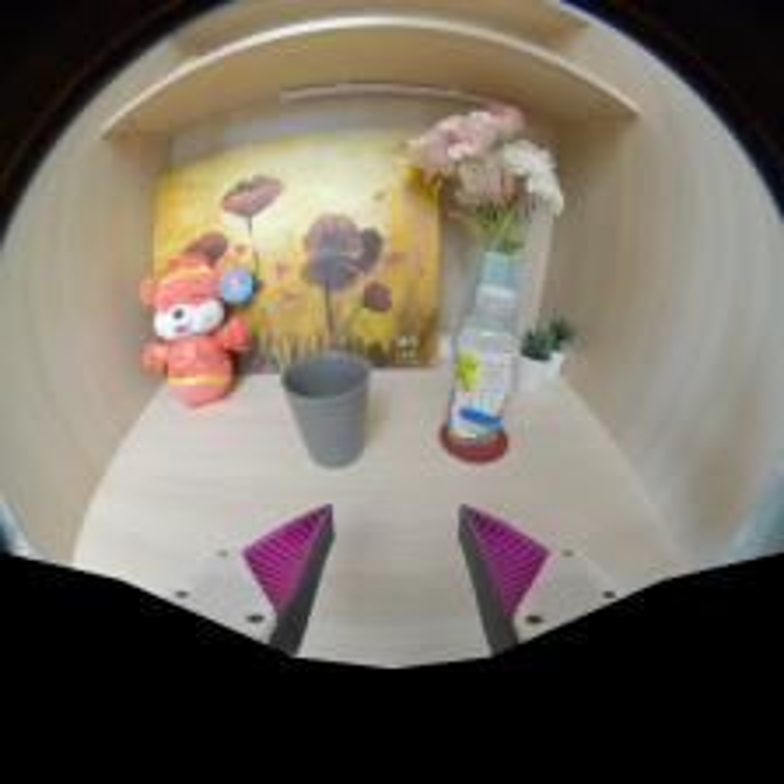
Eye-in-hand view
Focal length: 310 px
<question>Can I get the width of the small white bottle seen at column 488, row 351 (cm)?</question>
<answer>5.8 centimetres</answer>
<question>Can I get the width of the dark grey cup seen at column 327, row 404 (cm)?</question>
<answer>6.9 centimetres</answer>
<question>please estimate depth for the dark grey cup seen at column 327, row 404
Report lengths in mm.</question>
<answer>260 millimetres</answer>
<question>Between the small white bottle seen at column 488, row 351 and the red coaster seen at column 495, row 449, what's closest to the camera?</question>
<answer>The small white bottle</answer>
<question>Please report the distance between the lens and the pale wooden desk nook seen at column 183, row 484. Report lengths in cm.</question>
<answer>28.6 centimetres</answer>
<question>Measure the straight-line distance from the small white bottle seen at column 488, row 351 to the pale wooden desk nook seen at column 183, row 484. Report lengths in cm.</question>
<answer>37.0 centimetres</answer>
